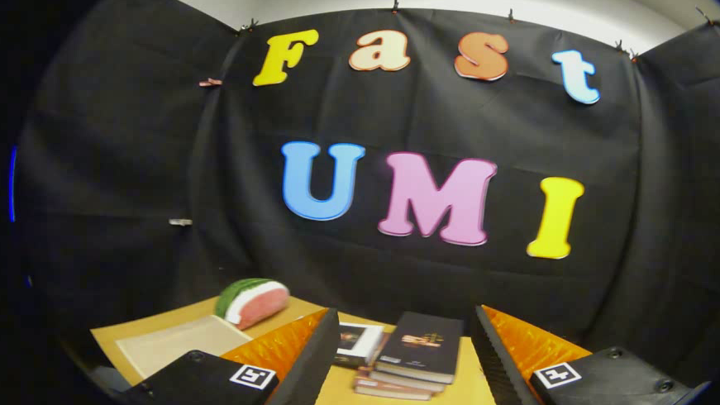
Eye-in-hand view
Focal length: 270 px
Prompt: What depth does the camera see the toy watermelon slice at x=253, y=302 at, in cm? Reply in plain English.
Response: About 70.2 cm.

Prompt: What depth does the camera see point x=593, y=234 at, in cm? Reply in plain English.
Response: About 68.3 cm.

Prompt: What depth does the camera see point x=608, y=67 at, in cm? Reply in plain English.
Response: About 60.9 cm.

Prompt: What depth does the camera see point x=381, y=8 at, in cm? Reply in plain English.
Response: About 94.2 cm.

